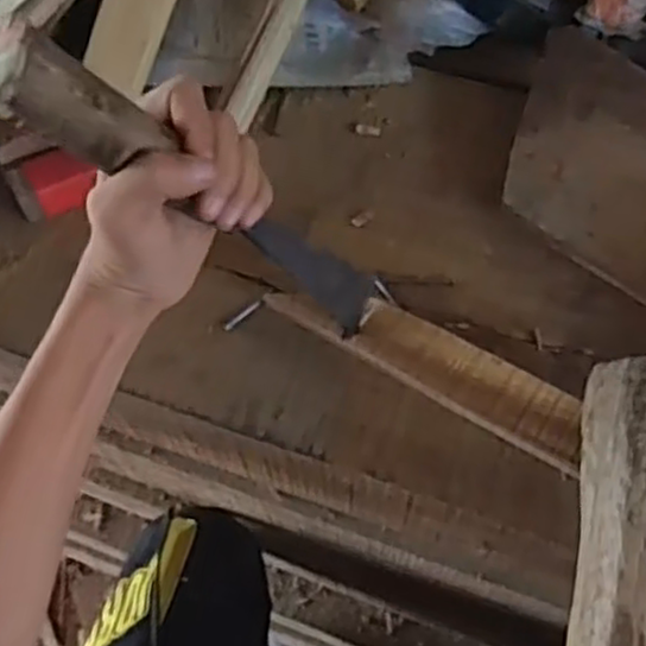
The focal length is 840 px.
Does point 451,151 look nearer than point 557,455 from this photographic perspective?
No

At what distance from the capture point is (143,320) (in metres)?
0.38

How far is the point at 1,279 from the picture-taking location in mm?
537

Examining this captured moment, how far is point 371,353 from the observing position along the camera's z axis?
480mm

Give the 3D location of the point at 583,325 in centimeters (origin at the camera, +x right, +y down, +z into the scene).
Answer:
(15.5, 0.2, 49.6)

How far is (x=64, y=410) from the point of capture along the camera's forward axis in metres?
0.36

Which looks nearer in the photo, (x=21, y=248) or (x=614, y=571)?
(x=614, y=571)

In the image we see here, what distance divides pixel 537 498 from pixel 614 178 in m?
0.21

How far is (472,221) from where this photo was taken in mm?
528

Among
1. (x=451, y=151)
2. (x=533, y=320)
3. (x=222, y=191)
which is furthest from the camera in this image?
(x=451, y=151)

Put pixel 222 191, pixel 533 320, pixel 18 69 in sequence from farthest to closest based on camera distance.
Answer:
pixel 533 320
pixel 222 191
pixel 18 69

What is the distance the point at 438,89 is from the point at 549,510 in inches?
11.79

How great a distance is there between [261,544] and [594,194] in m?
0.39

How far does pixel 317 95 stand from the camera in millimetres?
592

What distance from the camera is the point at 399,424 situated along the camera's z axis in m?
0.48

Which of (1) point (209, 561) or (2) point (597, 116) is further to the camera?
(1) point (209, 561)

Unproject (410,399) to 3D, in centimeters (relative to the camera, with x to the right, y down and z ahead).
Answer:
(5.1, 4.4, 48.5)

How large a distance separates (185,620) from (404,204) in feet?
1.02

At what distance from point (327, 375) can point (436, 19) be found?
264 mm

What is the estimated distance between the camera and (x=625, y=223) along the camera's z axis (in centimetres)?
50.3

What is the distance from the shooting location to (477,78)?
0.58m

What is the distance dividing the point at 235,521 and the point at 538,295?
1.005ft

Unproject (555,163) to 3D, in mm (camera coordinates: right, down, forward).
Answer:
(149, -102, 531)
